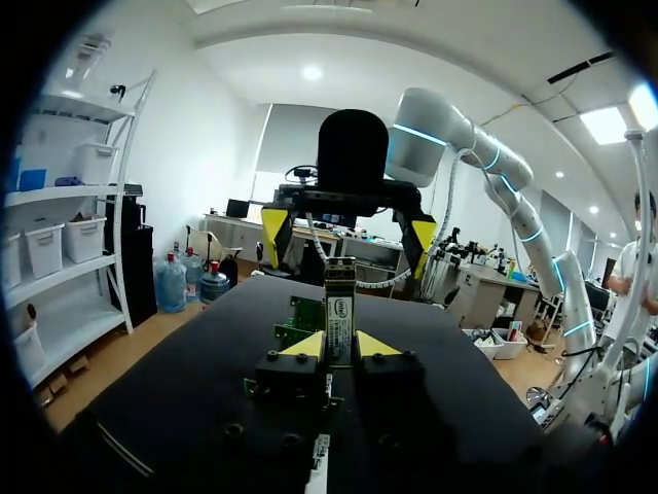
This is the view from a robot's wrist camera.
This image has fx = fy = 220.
From this vantage point, how far off is the optical module @ (x=340, y=305)? In mm, please.
=> Around 107 millimetres.
Need the camera-distance difference: the point at (x=350, y=82) minus the point at (x=332, y=322). In mm, please.
=> Around 1818 millimetres.
What's the 3D distance the point at (x=350, y=82) to the optical module @ (x=340, y=305)? In mm, please.
=> Around 2673 millimetres.
Depth of the point at (x=205, y=125) from the viewer? In mm, please.
=> Around 1822 millimetres.
Camera distance of the point at (x=284, y=314)? In mm, please.
=> Around 502 millimetres.
How far is the point at (x=426, y=200) to the point at (x=332, y=322)? In mm, please.
=> Around 3154 millimetres.
